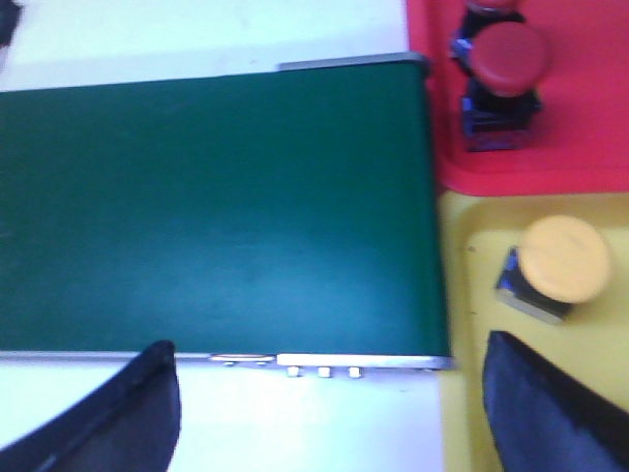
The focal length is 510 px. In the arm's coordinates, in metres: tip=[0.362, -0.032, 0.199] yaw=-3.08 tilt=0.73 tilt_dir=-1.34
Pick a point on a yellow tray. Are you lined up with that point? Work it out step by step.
Yellow tray: pixel (607, 344)
Where the gripper would land, going straight down: (391, 407)
Offset right in the image ≈ 0.117 m
Offset up in the image ≈ 0.030 m
Image right, in the arm's axes = (cos(yaw), sin(yaw)) = (cos(-3.08), sin(-3.08)) = (-0.998, -0.062)
Image up, in the arm's axes = (-sin(yaw), cos(yaw)) = (0.062, -0.998)
Move = offset right · image right + offset up · image up = 0.117 · (-0.998, -0.062) + 0.030 · (0.062, -0.998) = (-0.115, -0.037) m
Goal = tip + move = (0.362, -0.032) + (-0.115, -0.037) = (0.247, -0.069) m
Length of the move = √((-0.115)² + (-0.037)²) = 0.121 m
Lined up (within 0.02 m)? 0.121 ≥ 0.02, so no
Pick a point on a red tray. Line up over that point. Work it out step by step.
Red tray: pixel (596, 131)
Where the gripper would land, going straight down: (391, 407)
Offset right in the image ≈ 0.133 m
Offset up in the image ≈ 0.154 m
Image right, in the arm's axes = (cos(yaw), sin(yaw)) = (cos(-3.08), sin(-3.08)) = (-0.998, -0.062)
Image up, in the arm's axes = (-sin(yaw), cos(yaw)) = (0.062, -0.998)
Move = offset right · image right + offset up · image up = 0.133 · (-0.998, -0.062) + 0.154 · (0.062, -0.998) = (-0.123, -0.162) m
Goal = tip + move = (0.362, -0.032) + (-0.123, -0.162) = (0.239, -0.194) m
Length of the move = √((-0.123)² + (-0.162)²) = 0.203 m
Lined up before moving (within 0.02 m)? 0.203 ≥ 0.02, so no
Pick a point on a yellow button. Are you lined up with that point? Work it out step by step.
Yellow button: pixel (564, 254)
Where the gripper would land, going straight down: (391, 407)
Offset right in the image ≈ 0.082 m
Offset up in the image ≈ 0.057 m
Image right, in the arm's axes = (cos(yaw), sin(yaw)) = (cos(-3.08), sin(-3.08)) = (-0.998, -0.062)
Image up, in the arm's axes = (-sin(yaw), cos(yaw)) = (0.062, -0.998)
Move = offset right · image right + offset up · image up = 0.082 · (-0.998, -0.062) + 0.057 · (0.062, -0.998) = (-0.078, -0.062) m
Goal = tip + move = (0.362, -0.032) + (-0.078, -0.062) = (0.284, -0.094) m
Length of the move = √((-0.078)² + (-0.062)²) = 0.100 m
Lined up (within 0.02 m)? 0.100 ≥ 0.02, so no
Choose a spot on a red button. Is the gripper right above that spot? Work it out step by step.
Red button: pixel (509, 56)
Where the gripper would land, going straight down: (391, 407)
Offset right in the image ≈ 0.072 m
Offset up in the image ≈ 0.158 m
Image right, in the arm's axes = (cos(yaw), sin(yaw)) = (cos(-3.08), sin(-3.08)) = (-0.998, -0.062)
Image up, in the arm's axes = (-sin(yaw), cos(yaw)) = (0.062, -0.998)
Move = offset right · image right + offset up · image up = 0.072 · (-0.998, -0.062) + 0.158 · (0.062, -0.998) = (-0.062, -0.162) m
Goal = tip + move = (0.362, -0.032) + (-0.062, -0.162) = (0.300, -0.194) m
Length of the move = √((-0.062)² + (-0.162)²) = 0.173 m
Lined up (within 0.02 m)? 0.173 ≥ 0.02, so no
